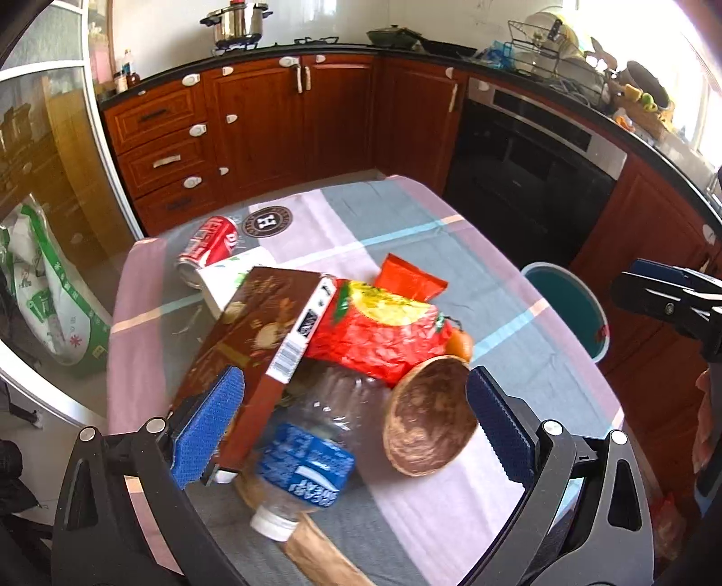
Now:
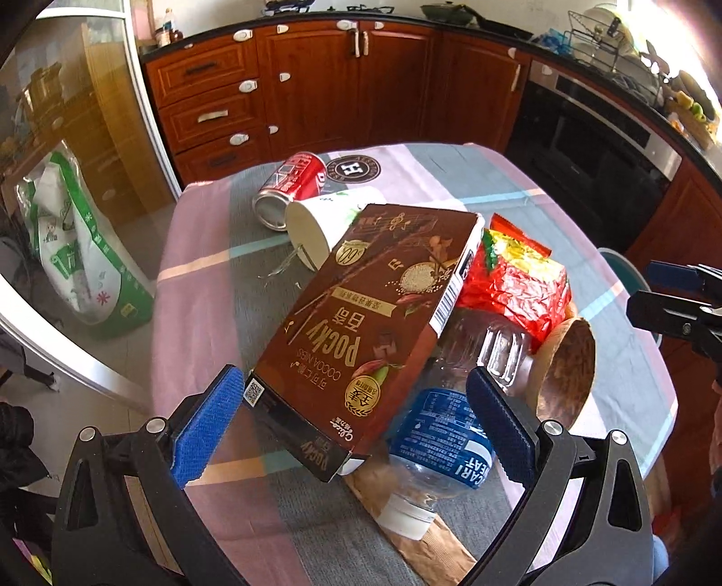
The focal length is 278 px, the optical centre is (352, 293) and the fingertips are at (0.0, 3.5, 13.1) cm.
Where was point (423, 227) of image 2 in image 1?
[280, 290]
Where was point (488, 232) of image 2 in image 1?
[346, 285]
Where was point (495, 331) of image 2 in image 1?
[336, 378]
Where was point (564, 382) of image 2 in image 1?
[449, 413]
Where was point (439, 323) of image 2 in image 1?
[281, 372]
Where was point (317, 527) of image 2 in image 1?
[221, 527]
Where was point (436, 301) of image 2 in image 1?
[273, 356]
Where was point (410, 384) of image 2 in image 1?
[260, 418]
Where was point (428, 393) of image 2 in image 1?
[280, 426]
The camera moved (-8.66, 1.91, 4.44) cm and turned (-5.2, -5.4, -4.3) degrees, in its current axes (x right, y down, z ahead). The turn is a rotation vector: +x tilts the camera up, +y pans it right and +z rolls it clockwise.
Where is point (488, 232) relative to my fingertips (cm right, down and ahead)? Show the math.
Same point in image 1: (346, 285)
Lens distortion: too large to triangulate
Depth ≈ 19.5 cm
Right of the camera ≈ 10.6 cm
Down from the camera ≈ -4.7 cm
Offset = (right, down, depth) − fingertips = (10.6, -4.7, 19.5) − (0.0, 3.5, 13.1) = (10.6, -8.2, 6.4) cm
If I closed now, would that point be between the fingertips? no
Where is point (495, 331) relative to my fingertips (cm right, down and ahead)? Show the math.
Same point in image 1: (336, 378)
Lens distortion: too large to triangulate
Depth ≈ 15.6 cm
Right of the camera ≈ 8.9 cm
Down from the camera ≈ 2.4 cm
Offset = (right, down, depth) − fingertips = (8.9, 2.4, 15.6) − (0.0, 3.5, 13.1) = (8.9, -1.1, 2.5) cm
If I closed now, would that point be between the fingertips? no
